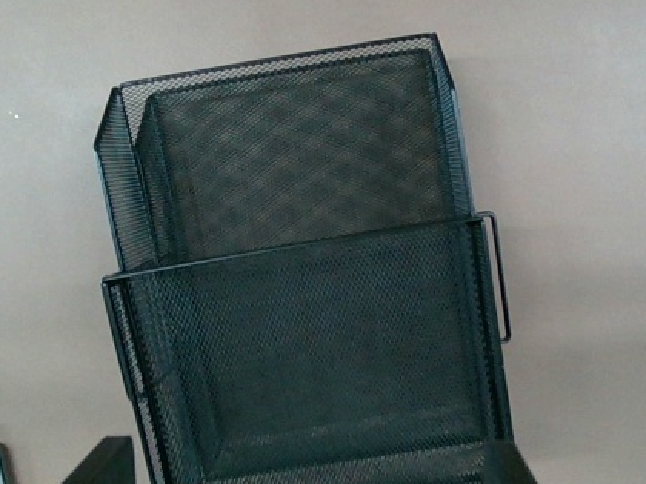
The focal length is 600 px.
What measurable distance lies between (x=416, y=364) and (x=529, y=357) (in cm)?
10.5

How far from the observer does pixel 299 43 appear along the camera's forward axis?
1.677 feet

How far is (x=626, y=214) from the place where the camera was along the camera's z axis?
1.685 ft

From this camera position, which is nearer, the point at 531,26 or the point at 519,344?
the point at 531,26

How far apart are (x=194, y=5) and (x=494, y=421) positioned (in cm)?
41.8

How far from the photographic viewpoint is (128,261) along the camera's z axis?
0.420 metres

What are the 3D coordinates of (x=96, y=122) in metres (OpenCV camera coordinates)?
(-0.198, -0.105, 0.530)

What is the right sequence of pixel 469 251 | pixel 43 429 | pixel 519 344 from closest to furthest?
pixel 469 251 → pixel 519 344 → pixel 43 429

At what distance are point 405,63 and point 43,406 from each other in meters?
0.455

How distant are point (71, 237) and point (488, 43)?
1.329ft

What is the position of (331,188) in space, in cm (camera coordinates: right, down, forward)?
(0.8, -4.7, 52.3)

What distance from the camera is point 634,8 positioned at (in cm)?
49.1

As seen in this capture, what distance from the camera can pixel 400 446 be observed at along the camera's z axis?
1.689 feet

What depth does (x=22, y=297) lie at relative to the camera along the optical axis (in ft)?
1.818

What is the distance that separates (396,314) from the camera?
529 mm

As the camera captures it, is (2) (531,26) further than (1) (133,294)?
Yes

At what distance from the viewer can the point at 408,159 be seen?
1.690 feet

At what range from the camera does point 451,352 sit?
0.530 metres

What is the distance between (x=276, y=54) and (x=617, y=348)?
0.404 meters

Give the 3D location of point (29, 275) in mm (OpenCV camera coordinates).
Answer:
(-265, 31, 551)

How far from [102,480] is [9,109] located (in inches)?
19.22

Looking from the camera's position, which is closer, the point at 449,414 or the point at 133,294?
the point at 133,294

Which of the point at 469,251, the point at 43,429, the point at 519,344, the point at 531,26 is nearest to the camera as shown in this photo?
the point at 469,251
